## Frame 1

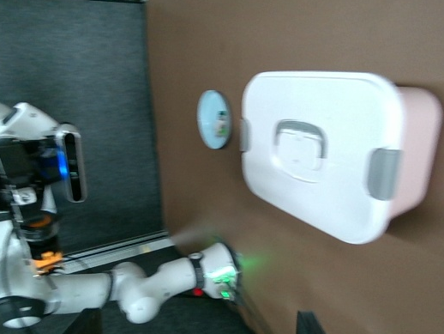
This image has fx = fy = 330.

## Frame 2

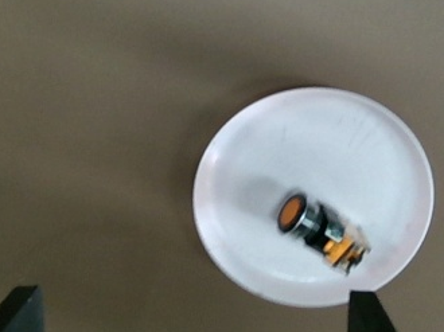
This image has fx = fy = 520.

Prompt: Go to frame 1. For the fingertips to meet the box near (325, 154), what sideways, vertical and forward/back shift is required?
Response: right by 16.5 cm; up by 8.5 cm; forward by 34.1 cm

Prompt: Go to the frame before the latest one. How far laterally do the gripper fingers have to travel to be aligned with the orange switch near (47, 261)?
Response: left by 20.3 cm

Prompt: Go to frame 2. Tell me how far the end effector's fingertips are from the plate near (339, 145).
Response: approx. 26.5 cm

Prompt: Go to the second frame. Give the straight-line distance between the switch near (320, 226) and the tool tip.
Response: approx. 24.4 cm

